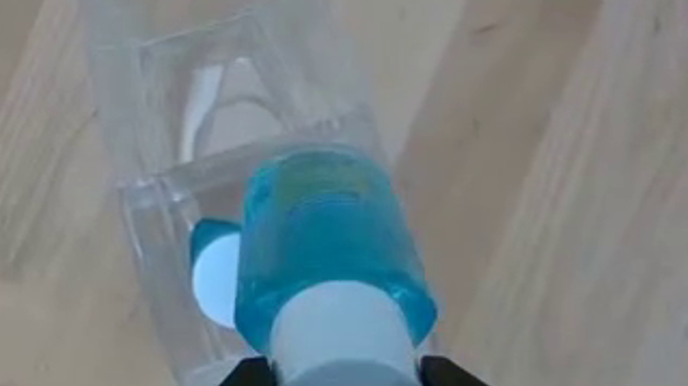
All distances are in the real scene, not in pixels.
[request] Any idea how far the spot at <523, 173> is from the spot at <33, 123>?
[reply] Around 17.5 centimetres, point to point.
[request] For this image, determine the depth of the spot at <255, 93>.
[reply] 24.8 centimetres.
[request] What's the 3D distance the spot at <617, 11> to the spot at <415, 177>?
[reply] About 9.6 centimetres.
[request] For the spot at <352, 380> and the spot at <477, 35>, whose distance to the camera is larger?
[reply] The more distant is the spot at <477, 35>.
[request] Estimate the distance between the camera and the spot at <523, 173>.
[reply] Close to 26.4 centimetres.
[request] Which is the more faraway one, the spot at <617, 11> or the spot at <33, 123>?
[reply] The spot at <617, 11> is deeper.
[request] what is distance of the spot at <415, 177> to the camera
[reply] 25.7 centimetres.
